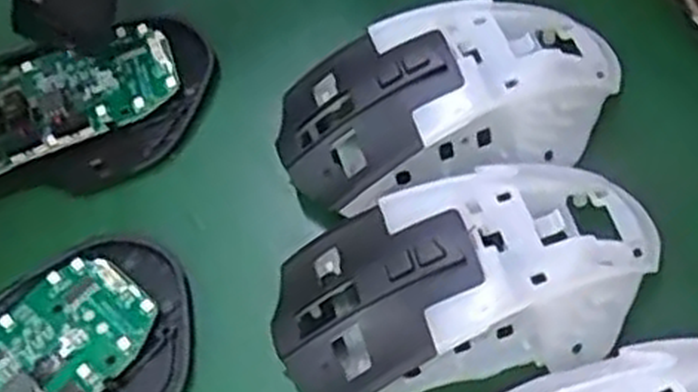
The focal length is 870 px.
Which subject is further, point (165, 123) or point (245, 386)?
point (165, 123)

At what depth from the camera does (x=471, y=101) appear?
264 millimetres

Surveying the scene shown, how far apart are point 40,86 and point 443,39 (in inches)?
5.98

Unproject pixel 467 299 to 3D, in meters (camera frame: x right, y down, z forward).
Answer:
(0.032, 0.027, 0.228)

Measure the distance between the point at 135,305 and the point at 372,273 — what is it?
0.083m

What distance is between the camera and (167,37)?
33.8 cm

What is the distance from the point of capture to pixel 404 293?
23.3cm

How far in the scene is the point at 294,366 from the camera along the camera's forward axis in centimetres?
24.5

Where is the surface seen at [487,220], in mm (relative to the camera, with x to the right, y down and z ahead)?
(39, 7, 241)

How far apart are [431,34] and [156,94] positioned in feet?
0.347

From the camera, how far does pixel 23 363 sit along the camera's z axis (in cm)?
27.7

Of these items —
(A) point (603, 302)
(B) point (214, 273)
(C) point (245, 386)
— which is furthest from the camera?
(B) point (214, 273)

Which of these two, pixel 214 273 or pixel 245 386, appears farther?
pixel 214 273

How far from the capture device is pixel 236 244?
0.983 feet

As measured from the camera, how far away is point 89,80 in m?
0.334

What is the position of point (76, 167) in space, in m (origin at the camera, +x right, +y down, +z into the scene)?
(-0.094, -0.009, 0.319)

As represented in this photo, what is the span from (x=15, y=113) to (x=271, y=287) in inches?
4.44

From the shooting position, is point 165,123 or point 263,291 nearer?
point 263,291

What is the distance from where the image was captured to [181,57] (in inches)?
13.21

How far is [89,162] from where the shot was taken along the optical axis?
31.7cm

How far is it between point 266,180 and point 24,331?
9.1 cm

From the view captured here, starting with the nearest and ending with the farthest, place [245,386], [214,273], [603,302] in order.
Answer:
1. [603,302]
2. [245,386]
3. [214,273]
